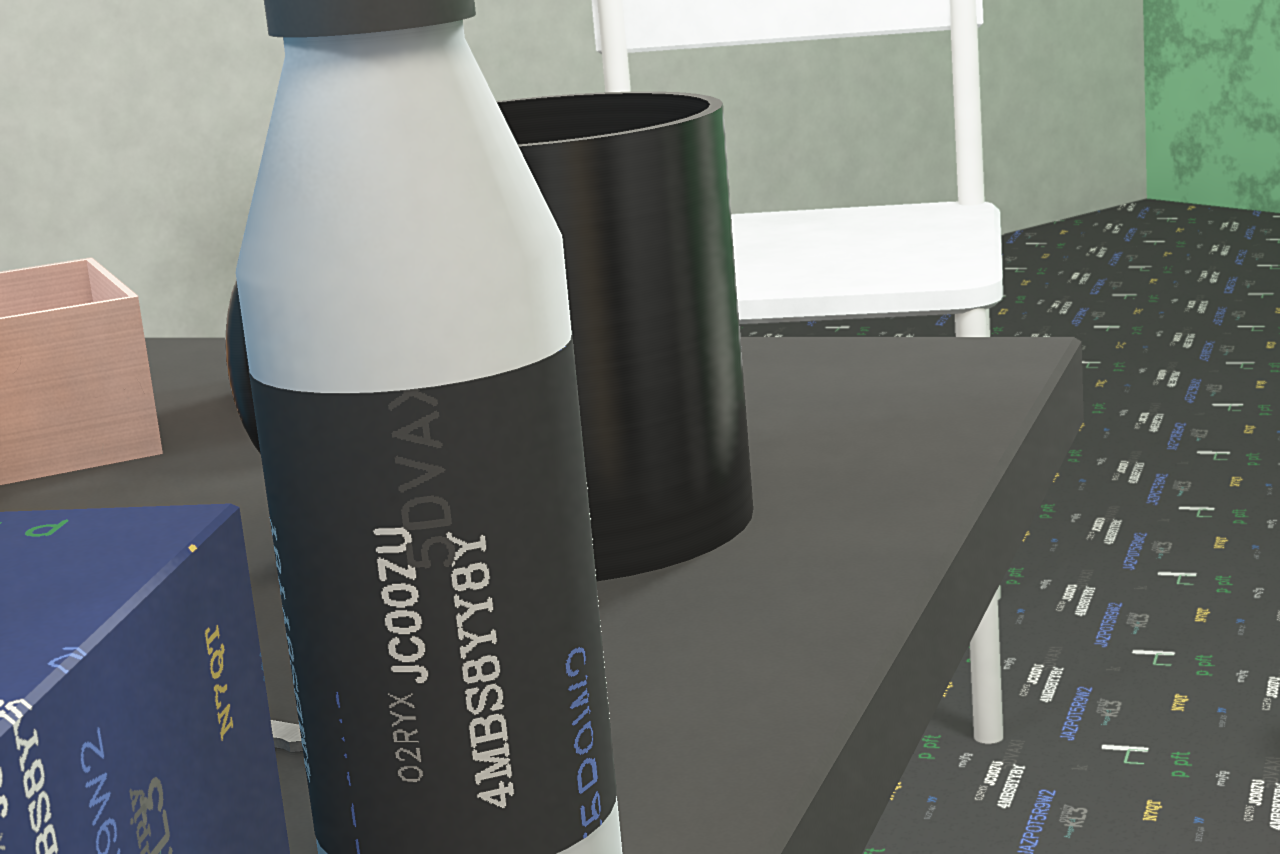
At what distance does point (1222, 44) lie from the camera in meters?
4.39

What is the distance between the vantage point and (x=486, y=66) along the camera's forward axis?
359.7 centimetres

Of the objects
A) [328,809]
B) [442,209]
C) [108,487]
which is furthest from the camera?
[108,487]

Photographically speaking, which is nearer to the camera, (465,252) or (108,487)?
(465,252)

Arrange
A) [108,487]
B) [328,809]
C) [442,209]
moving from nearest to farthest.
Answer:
[442,209]
[328,809]
[108,487]

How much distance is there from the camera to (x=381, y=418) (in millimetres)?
290

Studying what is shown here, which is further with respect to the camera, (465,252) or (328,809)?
(328,809)

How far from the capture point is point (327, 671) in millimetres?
307

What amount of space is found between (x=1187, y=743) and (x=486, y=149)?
1.80m

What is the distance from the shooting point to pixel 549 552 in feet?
1.00

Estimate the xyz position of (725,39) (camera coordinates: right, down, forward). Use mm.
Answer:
(93, -422, 2253)

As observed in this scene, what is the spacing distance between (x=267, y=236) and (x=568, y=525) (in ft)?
0.20

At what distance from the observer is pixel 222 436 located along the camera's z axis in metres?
0.62

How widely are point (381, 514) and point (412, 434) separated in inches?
0.51

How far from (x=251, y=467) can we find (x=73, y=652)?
0.37m

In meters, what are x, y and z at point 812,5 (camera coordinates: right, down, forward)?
(0.186, -0.454, 2.228)

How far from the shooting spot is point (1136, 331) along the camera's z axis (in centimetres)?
350.9

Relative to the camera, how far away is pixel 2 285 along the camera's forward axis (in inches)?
25.79

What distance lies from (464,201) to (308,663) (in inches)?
2.93

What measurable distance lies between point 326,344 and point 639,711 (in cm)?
13.7

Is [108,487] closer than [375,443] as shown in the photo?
No

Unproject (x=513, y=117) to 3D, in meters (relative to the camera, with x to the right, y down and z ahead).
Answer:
(-0.032, -0.079, 0.529)

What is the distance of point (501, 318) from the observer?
0.959 ft
